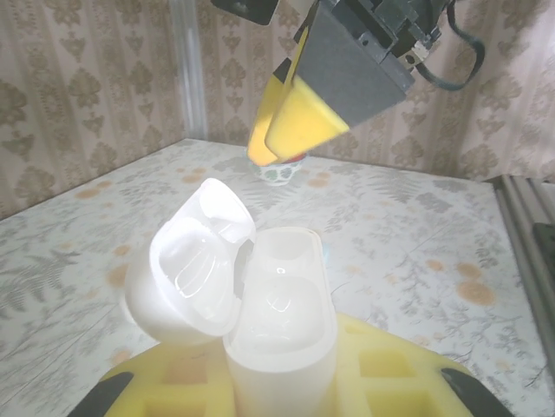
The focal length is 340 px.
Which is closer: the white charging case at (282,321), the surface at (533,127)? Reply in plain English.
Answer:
Between the white charging case at (282,321) and the surface at (533,127), the one that comes first in depth is the white charging case at (282,321).
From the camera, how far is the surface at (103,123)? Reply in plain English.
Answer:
Seen from the camera, the surface at (103,123) lies at a depth of 0.661 m.
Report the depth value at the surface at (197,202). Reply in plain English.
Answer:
The camera is separated from the surface at (197,202) by 0.085 m.
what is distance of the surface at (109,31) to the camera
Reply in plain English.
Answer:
The distance between the lens and the surface at (109,31) is 0.636 m.
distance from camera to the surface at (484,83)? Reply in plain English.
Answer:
The surface at (484,83) has a depth from the camera of 0.620 m.
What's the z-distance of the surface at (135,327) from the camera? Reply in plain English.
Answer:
The z-distance from the camera to the surface at (135,327) is 0.329 m.
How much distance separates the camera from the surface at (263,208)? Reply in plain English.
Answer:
The surface at (263,208) appears at a camera distance of 0.547 m.
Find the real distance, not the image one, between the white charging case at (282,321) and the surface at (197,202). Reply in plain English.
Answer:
The surface at (197,202) lies at a distance from the white charging case at (282,321) of about 0.038 m.
